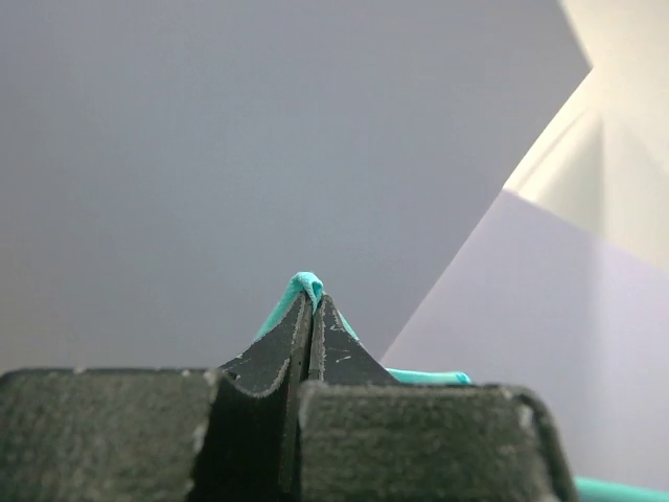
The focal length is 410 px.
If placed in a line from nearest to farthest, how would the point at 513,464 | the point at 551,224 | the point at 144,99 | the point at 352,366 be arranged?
the point at 513,464 < the point at 352,366 < the point at 144,99 < the point at 551,224

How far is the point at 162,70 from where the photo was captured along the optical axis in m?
0.515

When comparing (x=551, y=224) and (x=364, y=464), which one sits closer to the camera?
(x=364, y=464)

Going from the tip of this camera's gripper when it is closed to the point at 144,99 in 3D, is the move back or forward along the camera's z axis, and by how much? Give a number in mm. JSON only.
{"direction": "forward", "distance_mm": 374}

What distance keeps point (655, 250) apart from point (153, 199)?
3.065 feet

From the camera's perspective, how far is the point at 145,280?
0.663 meters

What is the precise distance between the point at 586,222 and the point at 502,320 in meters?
0.290

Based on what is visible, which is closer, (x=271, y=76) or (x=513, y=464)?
(x=513, y=464)

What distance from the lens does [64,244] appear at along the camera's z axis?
573mm

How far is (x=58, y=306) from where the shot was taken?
0.615 m

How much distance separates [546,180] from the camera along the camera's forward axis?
100.5cm

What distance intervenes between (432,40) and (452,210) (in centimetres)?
38.4

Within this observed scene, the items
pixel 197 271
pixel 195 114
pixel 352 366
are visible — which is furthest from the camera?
pixel 197 271

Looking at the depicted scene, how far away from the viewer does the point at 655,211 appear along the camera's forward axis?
2.724ft

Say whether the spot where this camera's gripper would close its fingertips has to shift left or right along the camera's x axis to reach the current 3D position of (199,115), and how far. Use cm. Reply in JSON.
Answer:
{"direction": "left", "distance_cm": 18.0}

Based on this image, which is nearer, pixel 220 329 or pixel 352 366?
pixel 352 366

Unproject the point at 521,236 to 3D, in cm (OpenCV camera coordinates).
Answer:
(44.0, -3.9, 95.4)

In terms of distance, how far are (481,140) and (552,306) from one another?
15.13 inches

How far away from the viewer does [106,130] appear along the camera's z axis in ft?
1.709

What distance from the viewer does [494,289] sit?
959mm

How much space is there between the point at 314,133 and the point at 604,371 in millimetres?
690

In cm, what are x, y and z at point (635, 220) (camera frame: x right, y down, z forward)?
(63.4, -7.0, 84.9)

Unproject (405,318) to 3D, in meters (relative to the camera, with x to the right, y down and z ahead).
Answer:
(0.190, 0.170, 1.078)

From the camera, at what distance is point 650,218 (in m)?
0.832

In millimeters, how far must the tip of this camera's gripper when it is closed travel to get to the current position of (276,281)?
662

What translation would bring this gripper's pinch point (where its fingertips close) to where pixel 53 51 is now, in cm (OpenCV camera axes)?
(-30.8, -24.5, 30.5)

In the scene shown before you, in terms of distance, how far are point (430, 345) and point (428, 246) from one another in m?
0.256
